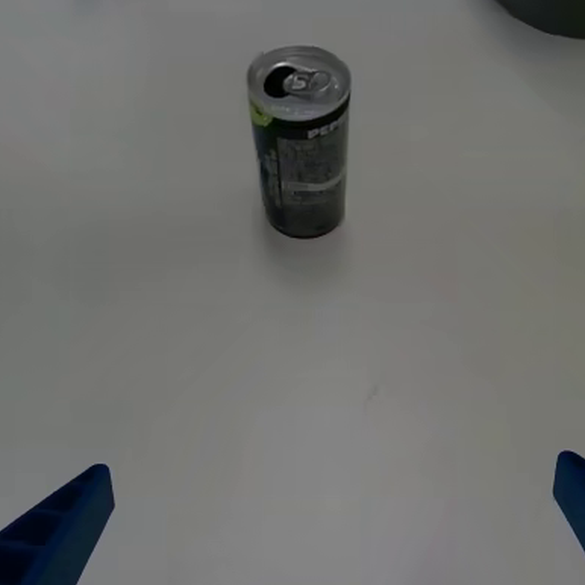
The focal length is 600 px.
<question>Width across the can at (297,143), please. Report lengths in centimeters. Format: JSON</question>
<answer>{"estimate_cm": 4.8}</answer>
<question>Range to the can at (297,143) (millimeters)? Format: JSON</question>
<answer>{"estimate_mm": 294}</answer>
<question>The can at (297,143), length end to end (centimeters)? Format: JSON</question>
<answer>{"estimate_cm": 10.9}</answer>
